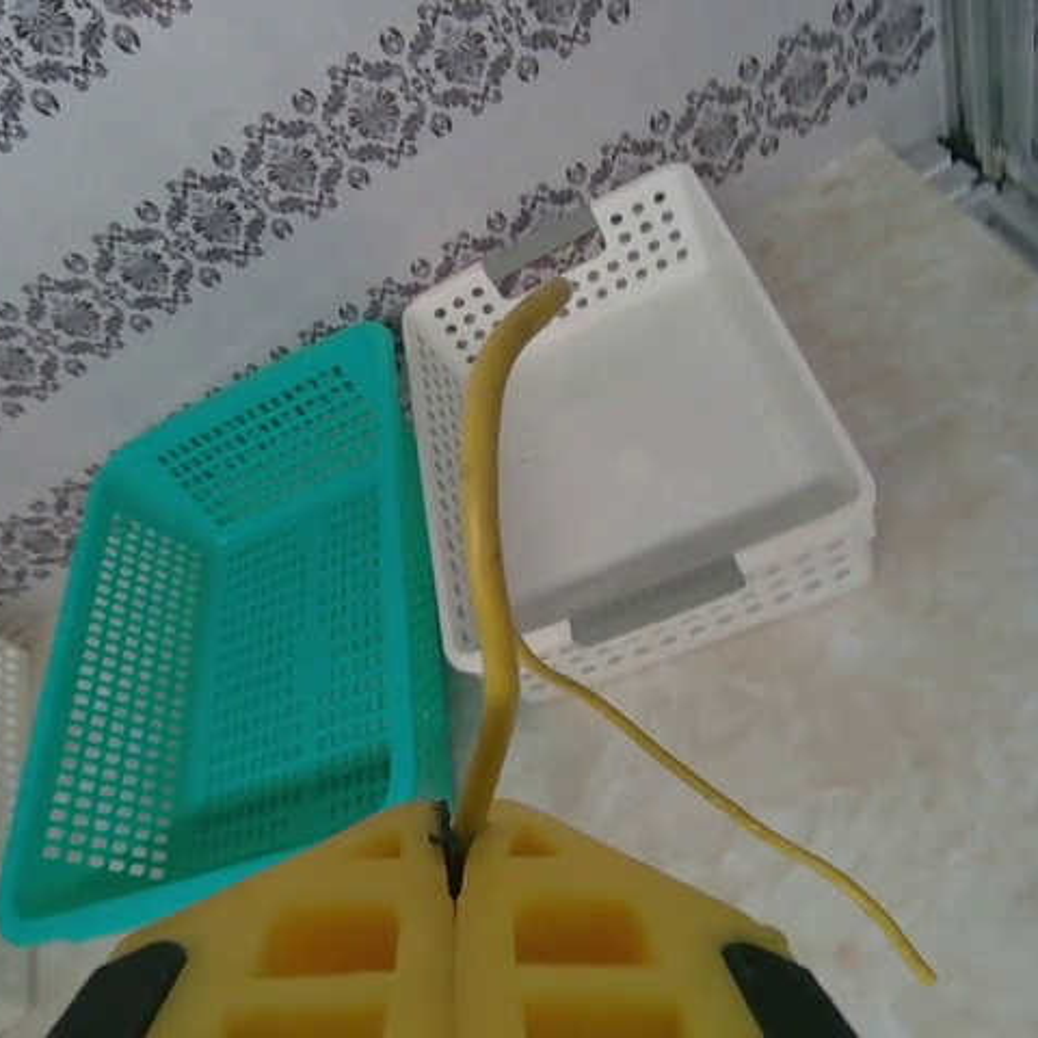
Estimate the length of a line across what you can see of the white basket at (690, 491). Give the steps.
Real span ≈ 20.7 cm
Edges: (433, 543), (801, 355)
Apparent span = sqrt((801 - 433)^2 + (543 - 355)^2) = 413 px
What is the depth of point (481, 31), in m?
0.480
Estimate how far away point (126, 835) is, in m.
0.512
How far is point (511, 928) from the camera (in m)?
0.068
